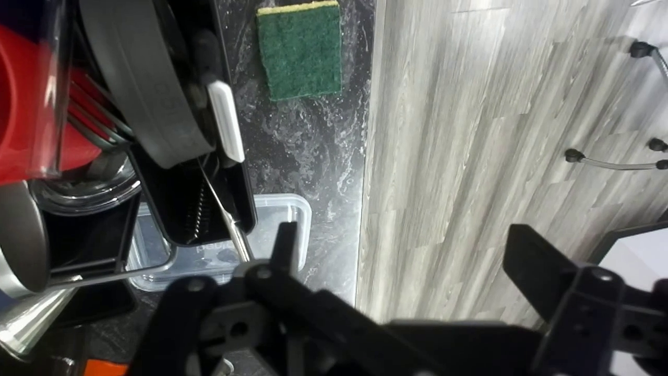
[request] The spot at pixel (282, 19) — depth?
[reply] about 0.321 meters
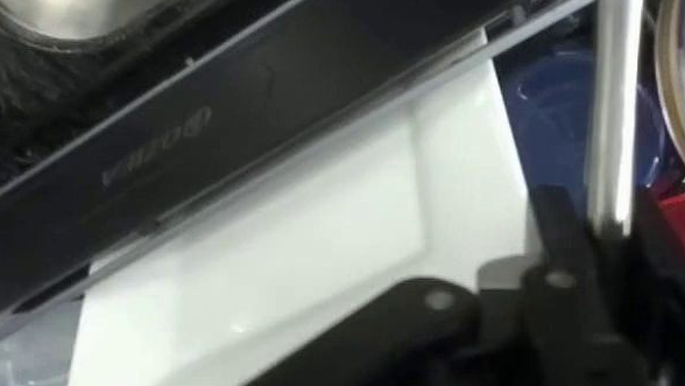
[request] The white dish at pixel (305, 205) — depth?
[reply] about 0.300 meters
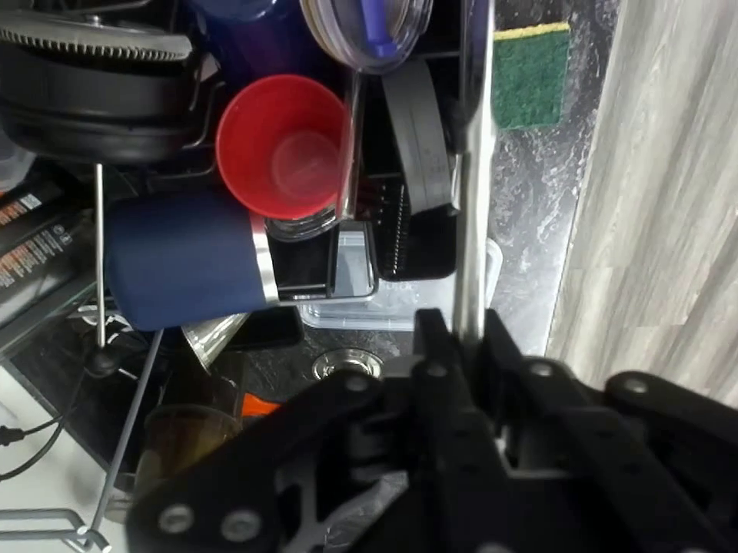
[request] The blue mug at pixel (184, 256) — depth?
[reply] about 0.349 meters
